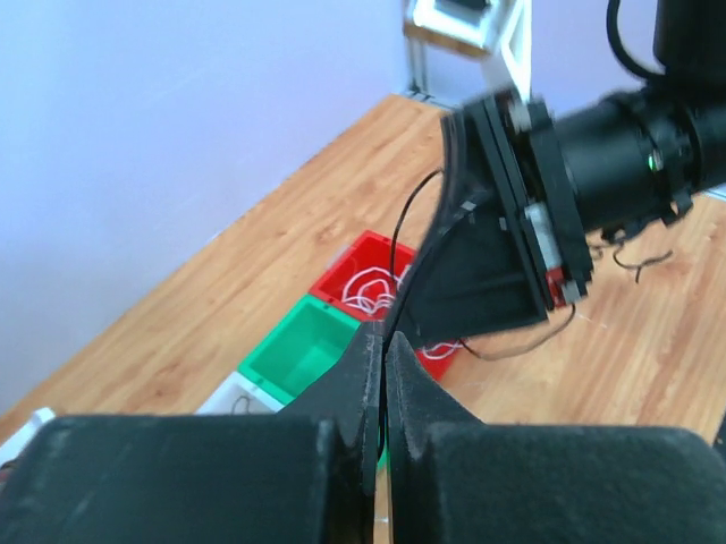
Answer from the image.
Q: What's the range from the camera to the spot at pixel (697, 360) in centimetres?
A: 53.7 cm.
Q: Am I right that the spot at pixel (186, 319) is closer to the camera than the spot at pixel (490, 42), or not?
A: No.
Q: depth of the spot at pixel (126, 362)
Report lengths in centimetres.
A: 66.4 cm.
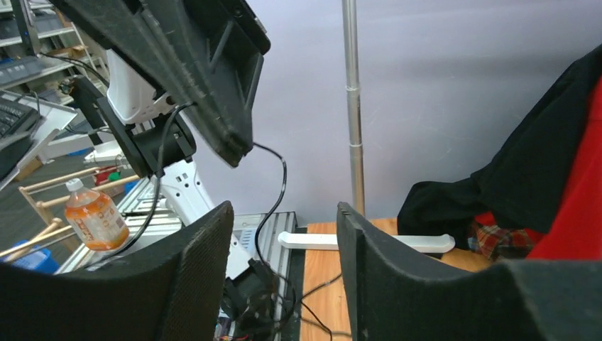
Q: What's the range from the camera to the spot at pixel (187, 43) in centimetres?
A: 11.6 cm.
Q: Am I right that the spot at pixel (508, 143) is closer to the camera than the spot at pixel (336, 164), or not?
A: Yes.
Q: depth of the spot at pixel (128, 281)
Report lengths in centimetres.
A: 5.6 cm.
